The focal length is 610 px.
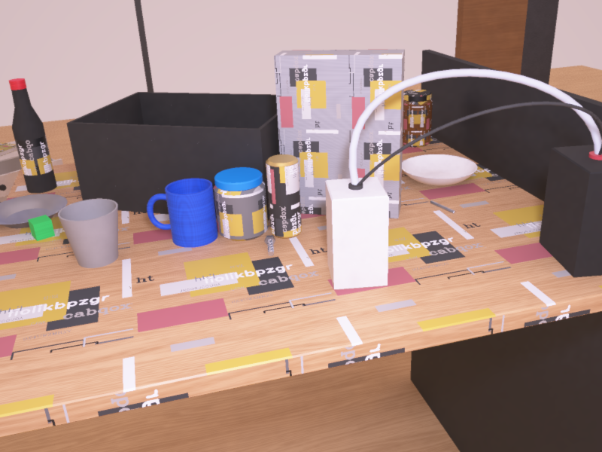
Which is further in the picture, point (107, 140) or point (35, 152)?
point (35, 152)

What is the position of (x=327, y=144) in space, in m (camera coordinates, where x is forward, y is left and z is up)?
(1.058, -0.046, 0.141)

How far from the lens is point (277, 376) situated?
2.430 ft

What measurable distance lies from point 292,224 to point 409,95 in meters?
0.557

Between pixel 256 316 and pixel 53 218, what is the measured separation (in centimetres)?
54.7

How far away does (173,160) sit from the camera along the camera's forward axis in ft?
3.610

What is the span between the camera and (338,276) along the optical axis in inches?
33.91

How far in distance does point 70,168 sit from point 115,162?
1.155 feet

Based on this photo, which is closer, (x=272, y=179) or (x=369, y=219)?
(x=369, y=219)

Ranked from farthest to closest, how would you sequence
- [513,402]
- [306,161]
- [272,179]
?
[513,402] → [306,161] → [272,179]

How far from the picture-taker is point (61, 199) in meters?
1.195

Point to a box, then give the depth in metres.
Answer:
(332, 114), 1.034 metres

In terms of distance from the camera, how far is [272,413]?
1.919 m

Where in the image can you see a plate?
(29, 209)

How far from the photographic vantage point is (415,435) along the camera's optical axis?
71.15 inches

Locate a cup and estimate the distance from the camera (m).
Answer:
(92, 233), 0.934 m

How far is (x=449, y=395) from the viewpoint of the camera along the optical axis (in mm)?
1754

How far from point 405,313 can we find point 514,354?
2.258ft

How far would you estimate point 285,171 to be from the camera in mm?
979

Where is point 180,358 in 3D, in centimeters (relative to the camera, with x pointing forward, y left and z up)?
(74.2, 14.6, -16.0)

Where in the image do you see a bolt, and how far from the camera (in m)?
[270,244], 0.988 m
